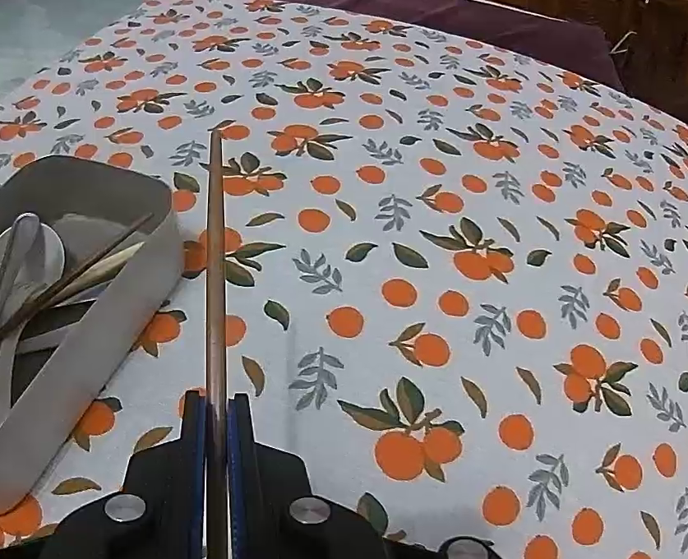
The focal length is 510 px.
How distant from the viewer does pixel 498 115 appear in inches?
18.13

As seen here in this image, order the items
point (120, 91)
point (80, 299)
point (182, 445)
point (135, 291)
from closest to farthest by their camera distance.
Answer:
point (182, 445)
point (135, 291)
point (80, 299)
point (120, 91)

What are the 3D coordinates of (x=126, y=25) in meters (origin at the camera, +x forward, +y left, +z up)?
(0.556, 0.264, 0.337)

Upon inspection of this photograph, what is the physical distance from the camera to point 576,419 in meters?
0.263

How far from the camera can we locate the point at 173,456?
0.296 ft

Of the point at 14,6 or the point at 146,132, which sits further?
the point at 14,6

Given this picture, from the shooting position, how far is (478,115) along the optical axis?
45.5 cm

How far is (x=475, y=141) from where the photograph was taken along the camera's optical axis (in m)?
0.422

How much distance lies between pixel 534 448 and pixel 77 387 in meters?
0.239

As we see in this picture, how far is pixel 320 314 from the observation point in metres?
0.291

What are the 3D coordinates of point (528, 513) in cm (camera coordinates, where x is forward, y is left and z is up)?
(22.6, -10.0, -11.4)

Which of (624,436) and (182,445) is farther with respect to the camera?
(624,436)

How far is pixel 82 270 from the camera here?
0.871 feet

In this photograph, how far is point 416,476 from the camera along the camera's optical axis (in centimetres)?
23.5

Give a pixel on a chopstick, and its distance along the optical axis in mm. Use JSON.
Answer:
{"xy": [217, 307], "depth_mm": 137}

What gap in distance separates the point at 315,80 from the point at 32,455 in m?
0.409

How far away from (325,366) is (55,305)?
15.9cm

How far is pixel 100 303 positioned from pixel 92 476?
0.087 meters
